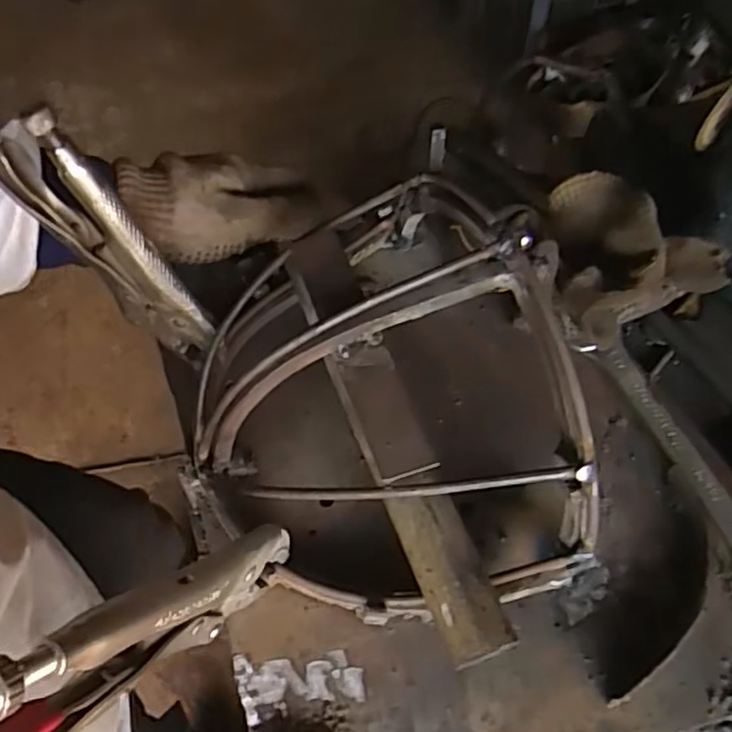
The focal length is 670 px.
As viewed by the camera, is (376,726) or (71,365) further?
(71,365)

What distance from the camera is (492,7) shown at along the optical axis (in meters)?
1.766

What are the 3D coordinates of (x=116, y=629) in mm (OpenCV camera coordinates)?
(-80, 85, 215)

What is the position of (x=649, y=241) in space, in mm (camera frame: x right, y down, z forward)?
(169, -75, 401)

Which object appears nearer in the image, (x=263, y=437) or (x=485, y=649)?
(x=485, y=649)

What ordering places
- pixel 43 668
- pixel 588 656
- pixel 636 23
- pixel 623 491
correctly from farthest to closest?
pixel 636 23
pixel 623 491
pixel 588 656
pixel 43 668

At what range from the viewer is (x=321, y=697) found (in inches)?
13.01

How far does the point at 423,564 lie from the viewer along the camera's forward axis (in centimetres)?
32.1

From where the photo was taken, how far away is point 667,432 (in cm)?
40.2

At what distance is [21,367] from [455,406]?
1314 mm

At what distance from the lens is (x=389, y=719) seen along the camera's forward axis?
1.066ft

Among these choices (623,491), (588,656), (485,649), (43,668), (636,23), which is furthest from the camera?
(636,23)

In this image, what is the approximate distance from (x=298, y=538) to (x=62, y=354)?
1255mm

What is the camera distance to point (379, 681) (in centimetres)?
33.5

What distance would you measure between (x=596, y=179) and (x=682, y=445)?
0.179m

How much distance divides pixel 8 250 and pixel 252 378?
15.0 cm

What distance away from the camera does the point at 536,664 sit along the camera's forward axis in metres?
0.336

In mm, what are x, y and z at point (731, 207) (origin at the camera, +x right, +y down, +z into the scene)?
(231, -100, 424)

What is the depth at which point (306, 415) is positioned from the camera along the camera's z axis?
0.412 m

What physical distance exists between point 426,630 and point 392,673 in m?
0.027

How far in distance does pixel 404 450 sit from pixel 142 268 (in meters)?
0.159

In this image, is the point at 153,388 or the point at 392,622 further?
the point at 153,388

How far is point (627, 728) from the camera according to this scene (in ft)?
1.051
